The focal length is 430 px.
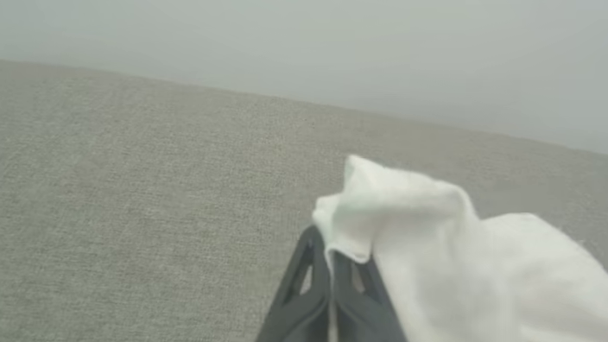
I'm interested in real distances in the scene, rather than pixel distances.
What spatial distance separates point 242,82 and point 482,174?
1.202 ft

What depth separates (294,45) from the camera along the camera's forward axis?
568mm

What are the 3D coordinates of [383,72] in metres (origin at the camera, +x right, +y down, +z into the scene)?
(0.109, -0.135, 0.581)

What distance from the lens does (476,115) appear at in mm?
610

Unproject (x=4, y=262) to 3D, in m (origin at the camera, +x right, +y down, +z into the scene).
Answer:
(-0.146, 0.045, 0.215)

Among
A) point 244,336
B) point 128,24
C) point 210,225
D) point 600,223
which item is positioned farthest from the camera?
point 128,24

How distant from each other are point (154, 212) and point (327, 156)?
0.134 meters

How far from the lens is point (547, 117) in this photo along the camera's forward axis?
0.605 m

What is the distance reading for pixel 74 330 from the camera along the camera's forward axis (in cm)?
19.0

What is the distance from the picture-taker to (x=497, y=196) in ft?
1.034

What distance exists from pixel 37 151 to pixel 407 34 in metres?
0.434

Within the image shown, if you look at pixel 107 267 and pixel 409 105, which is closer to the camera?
pixel 107 267

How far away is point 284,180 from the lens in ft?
0.972

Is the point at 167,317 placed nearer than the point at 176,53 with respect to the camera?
Yes

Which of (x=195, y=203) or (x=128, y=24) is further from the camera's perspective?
(x=128, y=24)

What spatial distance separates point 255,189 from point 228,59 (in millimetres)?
344

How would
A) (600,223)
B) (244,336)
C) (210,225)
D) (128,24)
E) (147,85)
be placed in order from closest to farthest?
(244,336) → (210,225) → (600,223) → (147,85) → (128,24)

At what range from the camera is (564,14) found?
52.6 cm

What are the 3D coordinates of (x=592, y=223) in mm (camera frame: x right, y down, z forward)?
(226, 40, 305)

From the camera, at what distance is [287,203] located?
0.275 meters

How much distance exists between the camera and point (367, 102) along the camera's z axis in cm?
60.3

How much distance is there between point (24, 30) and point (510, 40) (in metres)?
0.626

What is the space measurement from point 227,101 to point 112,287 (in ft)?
0.734
